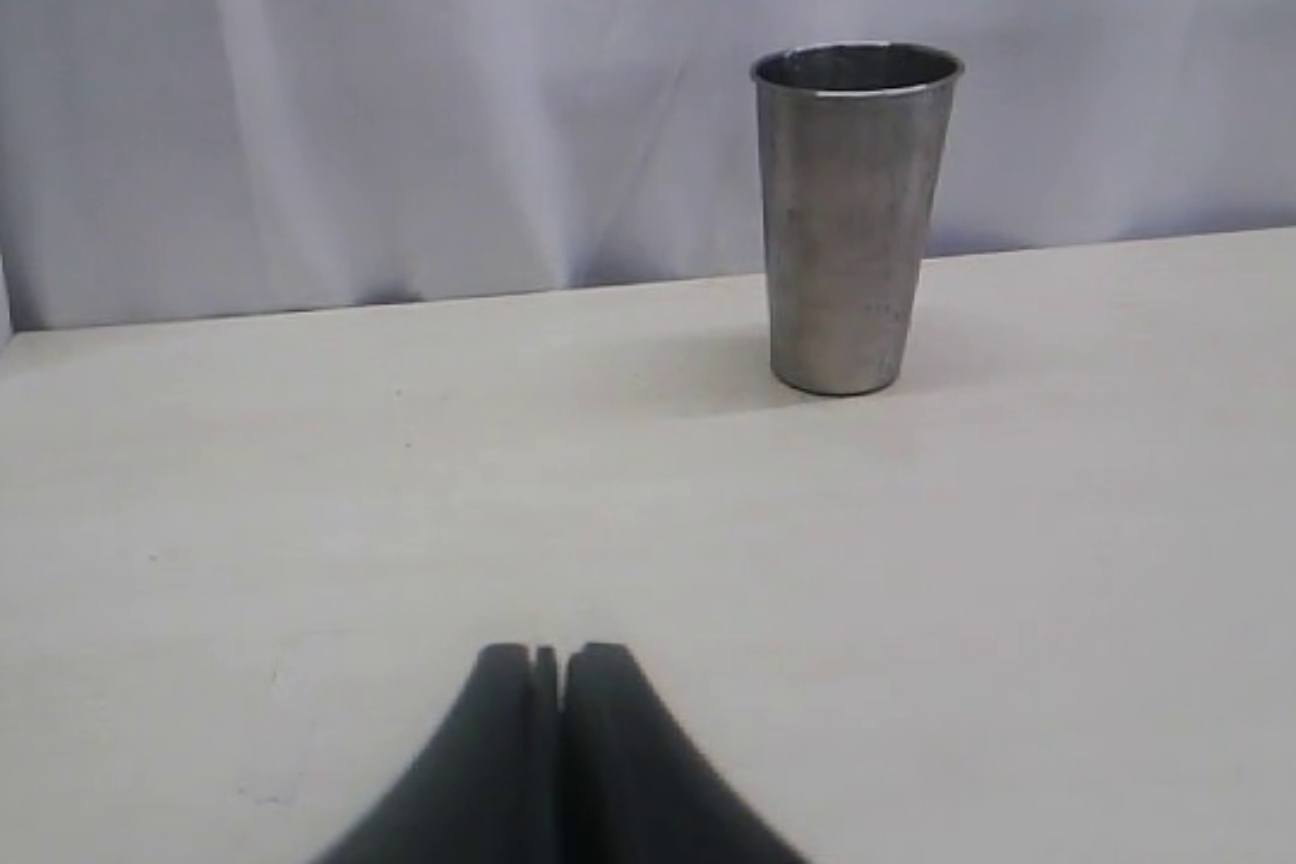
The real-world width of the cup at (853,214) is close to 7.2 centimetres.
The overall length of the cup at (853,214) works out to 16.2 centimetres.
